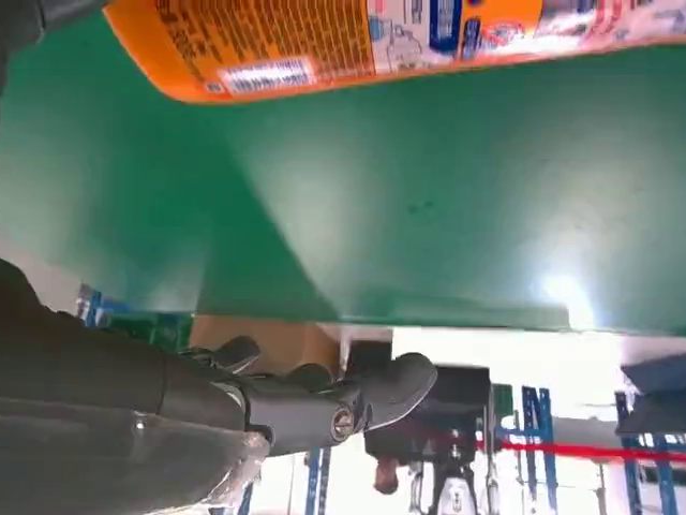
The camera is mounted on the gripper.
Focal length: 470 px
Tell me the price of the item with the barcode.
Can't tell from the photo

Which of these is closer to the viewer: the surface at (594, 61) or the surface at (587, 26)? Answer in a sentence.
Of the surface at (594, 61) and the surface at (587, 26), the shallower in depth is the surface at (587, 26).

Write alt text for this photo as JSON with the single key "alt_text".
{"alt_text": "Wrist-camera view of dark robotic fingers beside a green surface, with a printed orange container at the top and a bright room behind."}

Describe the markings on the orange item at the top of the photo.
Printed text and a barcode

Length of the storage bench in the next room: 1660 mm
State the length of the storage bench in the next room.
1660 mm

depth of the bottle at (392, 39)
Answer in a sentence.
The z-distance from the camera to the bottle at (392, 39) is 14.1 centimeters.

